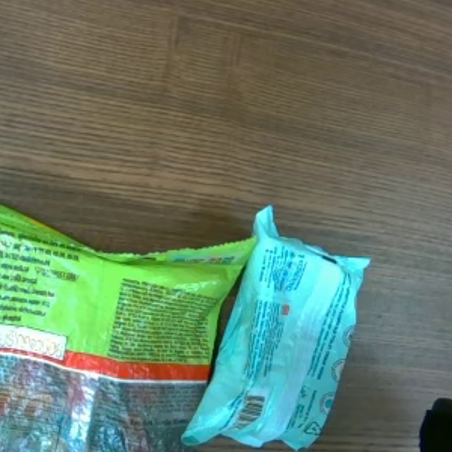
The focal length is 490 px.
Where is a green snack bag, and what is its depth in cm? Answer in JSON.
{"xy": [83, 333], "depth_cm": 23.0}
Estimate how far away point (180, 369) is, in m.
0.245
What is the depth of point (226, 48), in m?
0.272
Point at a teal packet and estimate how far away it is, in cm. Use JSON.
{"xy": [271, 390], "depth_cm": 24.8}
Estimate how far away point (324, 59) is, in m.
0.289
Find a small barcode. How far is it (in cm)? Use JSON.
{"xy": [250, 412], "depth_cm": 24.6}
